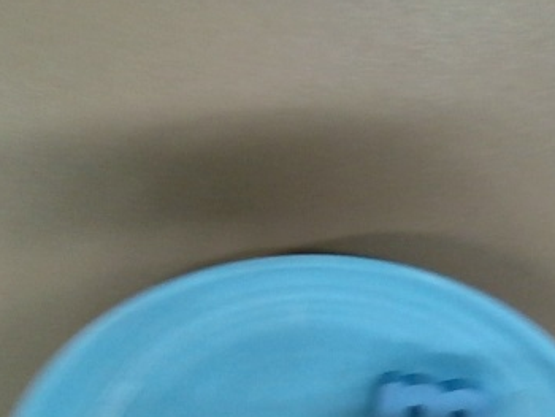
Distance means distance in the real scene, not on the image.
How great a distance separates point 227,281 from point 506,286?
0.275ft

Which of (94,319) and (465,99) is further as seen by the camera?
(94,319)

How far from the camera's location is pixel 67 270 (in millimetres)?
197

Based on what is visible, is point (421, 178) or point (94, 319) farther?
point (94, 319)

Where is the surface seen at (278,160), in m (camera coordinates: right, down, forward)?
(0.001, -0.013, 0.183)

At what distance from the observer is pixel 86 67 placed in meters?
0.185

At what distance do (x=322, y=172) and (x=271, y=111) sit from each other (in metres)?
0.022

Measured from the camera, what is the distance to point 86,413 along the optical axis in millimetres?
194

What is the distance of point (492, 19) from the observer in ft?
0.552

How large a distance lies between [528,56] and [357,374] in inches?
4.21

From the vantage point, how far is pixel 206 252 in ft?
0.624

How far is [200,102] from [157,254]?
47 mm

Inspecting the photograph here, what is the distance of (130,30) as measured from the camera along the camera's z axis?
0.182 meters

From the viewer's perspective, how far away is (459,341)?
178mm

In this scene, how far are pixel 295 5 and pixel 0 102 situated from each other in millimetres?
88

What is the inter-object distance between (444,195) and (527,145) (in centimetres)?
2.8

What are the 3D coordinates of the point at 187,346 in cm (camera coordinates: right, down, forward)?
(-2.7, 4.3, 19.1)

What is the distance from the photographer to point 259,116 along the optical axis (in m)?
0.181

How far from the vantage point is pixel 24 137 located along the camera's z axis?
0.627 ft

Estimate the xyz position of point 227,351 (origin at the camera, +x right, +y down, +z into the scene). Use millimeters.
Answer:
(-15, 44, 191)
